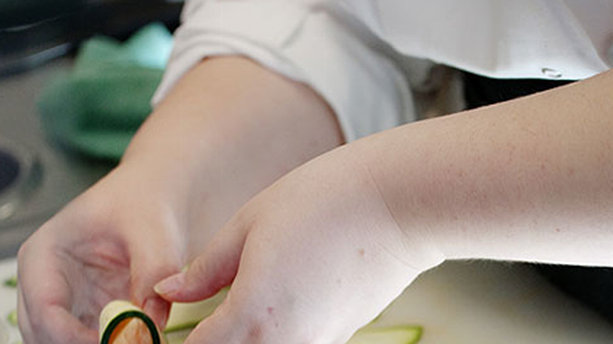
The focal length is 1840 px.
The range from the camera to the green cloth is 4.8 feet.
